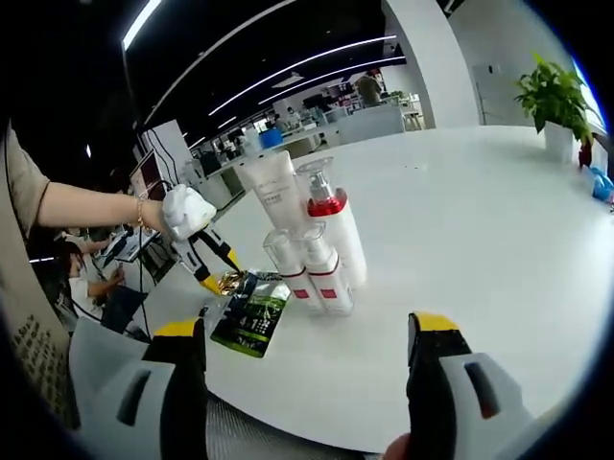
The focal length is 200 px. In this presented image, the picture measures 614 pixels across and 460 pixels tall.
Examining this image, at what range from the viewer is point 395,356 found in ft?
0.507

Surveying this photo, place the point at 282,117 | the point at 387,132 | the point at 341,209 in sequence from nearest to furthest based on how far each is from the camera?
the point at 341,209 → the point at 387,132 → the point at 282,117

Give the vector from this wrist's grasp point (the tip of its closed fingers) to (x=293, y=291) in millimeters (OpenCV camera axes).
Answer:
(-25, 13, 86)

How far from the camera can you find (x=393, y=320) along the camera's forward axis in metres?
0.189

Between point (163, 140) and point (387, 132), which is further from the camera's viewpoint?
point (163, 140)

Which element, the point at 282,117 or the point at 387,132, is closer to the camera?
the point at 387,132

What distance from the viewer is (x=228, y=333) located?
0.255 m

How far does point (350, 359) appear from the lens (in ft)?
0.562

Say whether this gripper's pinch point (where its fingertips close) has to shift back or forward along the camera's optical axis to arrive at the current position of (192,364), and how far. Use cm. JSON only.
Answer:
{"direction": "back", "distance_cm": 6.9}

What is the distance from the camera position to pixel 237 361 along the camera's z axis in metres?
0.208

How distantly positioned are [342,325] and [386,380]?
8.6 cm

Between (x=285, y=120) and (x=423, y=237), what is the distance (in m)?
5.189

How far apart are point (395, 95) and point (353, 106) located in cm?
133.1

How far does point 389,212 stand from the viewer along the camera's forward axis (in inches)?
14.27

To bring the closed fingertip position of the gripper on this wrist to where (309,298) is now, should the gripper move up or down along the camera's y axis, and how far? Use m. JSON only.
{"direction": "down", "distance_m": 0.021}

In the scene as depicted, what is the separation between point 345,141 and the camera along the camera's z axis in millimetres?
1179

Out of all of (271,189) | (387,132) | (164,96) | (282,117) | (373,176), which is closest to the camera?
(271,189)

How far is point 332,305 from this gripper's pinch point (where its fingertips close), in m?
0.086

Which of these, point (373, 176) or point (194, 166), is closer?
point (373, 176)

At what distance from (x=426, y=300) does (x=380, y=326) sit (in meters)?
0.062

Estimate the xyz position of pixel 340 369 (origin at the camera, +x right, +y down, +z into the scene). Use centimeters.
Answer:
(3.5, 14.2, 16.6)

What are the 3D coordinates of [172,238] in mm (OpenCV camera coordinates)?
(-211, 15, 270)

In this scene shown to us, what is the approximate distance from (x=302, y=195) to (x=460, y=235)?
243 mm

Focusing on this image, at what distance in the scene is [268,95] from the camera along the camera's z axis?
174.58 inches

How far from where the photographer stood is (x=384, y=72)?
3.588 meters

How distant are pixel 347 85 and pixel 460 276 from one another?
5.017 m

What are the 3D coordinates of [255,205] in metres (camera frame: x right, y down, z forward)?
(-0.178, -0.083, 0.702)
